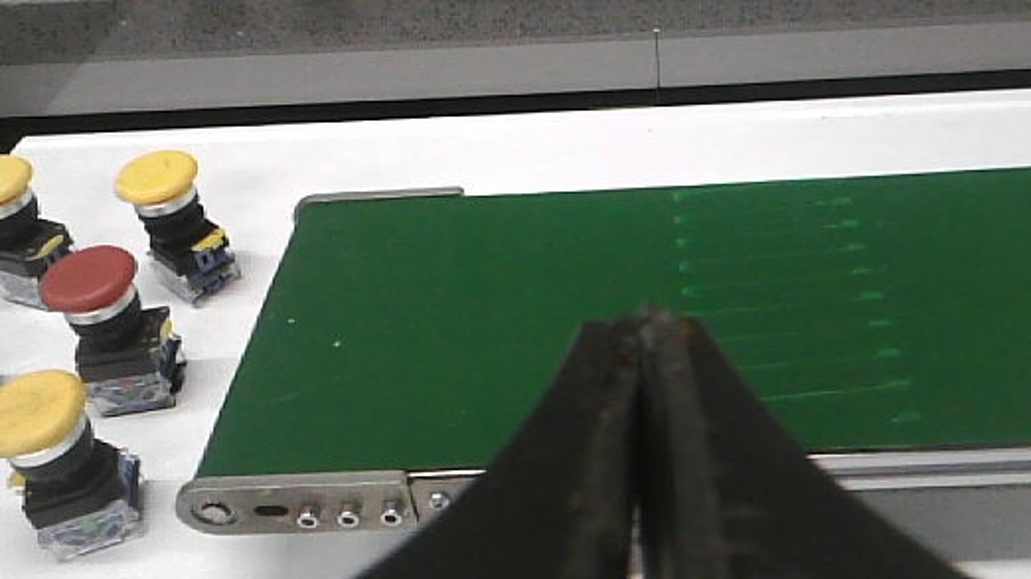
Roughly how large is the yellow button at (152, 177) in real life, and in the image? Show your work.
Physical span: about 3.6 cm
Endpoints: (117, 177), (192, 177)
Span in the image = 192 - 117 = 75 px
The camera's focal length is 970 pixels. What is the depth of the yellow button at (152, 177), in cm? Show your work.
Distance = focal length * physical span / span in the image = 970 * 3.6 / 75 = 46.6 cm
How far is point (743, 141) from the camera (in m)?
0.59
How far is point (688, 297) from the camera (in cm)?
39.5
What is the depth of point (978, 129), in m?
0.59
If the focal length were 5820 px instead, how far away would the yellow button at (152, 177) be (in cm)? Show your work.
Distance = focal length * physical span / span in the image = 5820 * 3.6 / 75 = 279.4 cm
